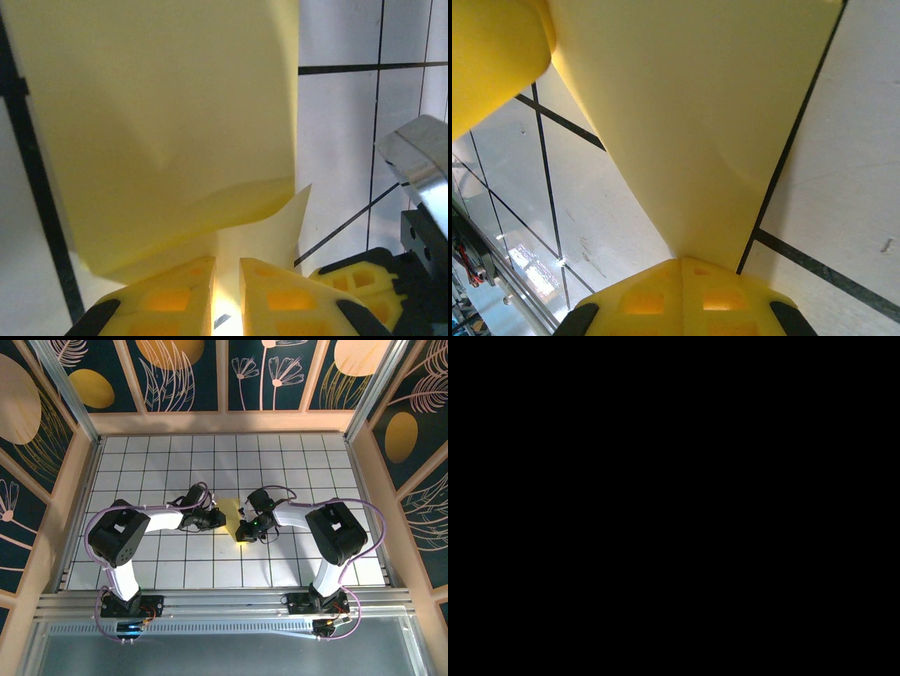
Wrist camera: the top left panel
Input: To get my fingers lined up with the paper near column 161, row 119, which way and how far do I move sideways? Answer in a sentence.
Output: Taken left-right from the claw, the paper near column 161, row 119 is located 21 millimeters left.
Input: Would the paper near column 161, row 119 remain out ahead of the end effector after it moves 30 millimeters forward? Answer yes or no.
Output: no
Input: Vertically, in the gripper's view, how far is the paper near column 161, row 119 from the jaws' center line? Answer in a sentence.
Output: In the gripper's frame, the paper near column 161, row 119 sits relative to its pointing line, up or down, at 48 millimeters up.
